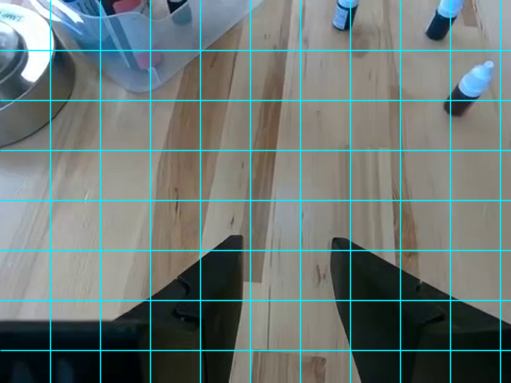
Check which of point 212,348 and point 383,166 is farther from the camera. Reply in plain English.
Farther: point 383,166
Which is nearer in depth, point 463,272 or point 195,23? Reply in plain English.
The closer one is point 463,272.
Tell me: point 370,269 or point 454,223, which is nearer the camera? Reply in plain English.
Should be point 370,269.
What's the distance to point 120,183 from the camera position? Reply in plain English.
That's 26.3 cm.
